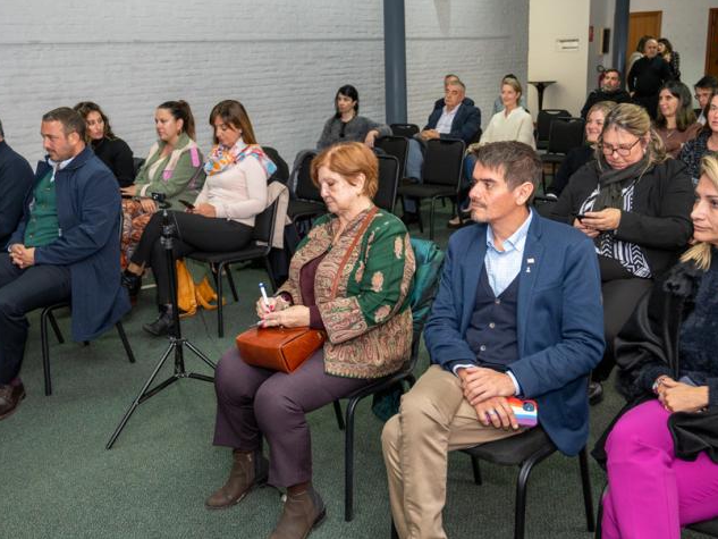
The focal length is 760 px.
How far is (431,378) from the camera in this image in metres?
2.25

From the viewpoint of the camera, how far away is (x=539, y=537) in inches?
97.7

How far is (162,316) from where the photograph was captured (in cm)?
451

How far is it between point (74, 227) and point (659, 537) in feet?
9.56

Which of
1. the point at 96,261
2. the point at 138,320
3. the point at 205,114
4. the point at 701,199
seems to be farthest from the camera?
the point at 205,114

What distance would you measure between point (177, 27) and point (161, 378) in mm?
4683

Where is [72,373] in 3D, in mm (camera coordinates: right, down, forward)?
(-1515, 551, 4020)

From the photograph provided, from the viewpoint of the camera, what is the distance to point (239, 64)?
26.6 feet

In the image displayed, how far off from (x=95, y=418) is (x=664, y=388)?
2.57m

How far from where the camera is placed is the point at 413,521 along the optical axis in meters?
2.04

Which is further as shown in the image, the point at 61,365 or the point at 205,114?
the point at 205,114

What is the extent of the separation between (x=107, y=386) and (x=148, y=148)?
158 inches

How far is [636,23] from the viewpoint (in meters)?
15.4

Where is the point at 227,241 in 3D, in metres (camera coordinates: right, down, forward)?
(-0.75, -0.16, 4.38)

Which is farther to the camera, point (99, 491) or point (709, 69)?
point (709, 69)

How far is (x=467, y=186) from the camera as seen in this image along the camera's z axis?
267 inches

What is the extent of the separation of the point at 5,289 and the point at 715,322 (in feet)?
9.97

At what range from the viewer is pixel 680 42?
1485cm

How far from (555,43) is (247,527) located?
13788 millimetres

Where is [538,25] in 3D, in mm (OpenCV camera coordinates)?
(3490, -4747, 14937)

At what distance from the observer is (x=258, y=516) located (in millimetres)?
2668

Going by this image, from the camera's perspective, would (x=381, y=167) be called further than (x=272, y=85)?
No

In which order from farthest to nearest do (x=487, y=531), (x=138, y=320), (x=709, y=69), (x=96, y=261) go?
(x=709, y=69) > (x=138, y=320) > (x=96, y=261) > (x=487, y=531)
